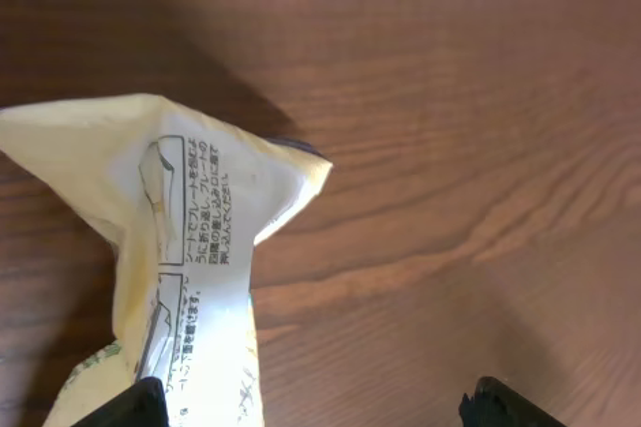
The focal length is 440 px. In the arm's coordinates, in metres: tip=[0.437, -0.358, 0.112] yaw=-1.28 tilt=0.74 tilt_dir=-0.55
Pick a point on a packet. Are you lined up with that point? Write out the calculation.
Packet: pixel (182, 186)
Spot straight below the gripper: (239, 366)
Error right in the picture ≈ -0.016 m
Error up in the picture ≈ 0.050 m
Picture right, in the arm's axes = (cos(yaw), sin(yaw)) = (cos(-1.28), sin(-1.28)) = (0.287, -0.958)
Picture up, in the arm's axes = (-sin(yaw), cos(yaw)) = (0.958, 0.287)
Move = error right · picture right + error up · picture up = -0.016 · (0.287, -0.958) + 0.050 · (0.958, 0.287) = (0.043, 0.030) m
New position = tip + move = (0.437, -0.358) + (0.043, 0.030) = (0.480, -0.328) m
Distance to move = √(0.043² + 0.030²) = 0.052 m
Lined up (within 0.02 m)? 0.052 ≥ 0.02, so no
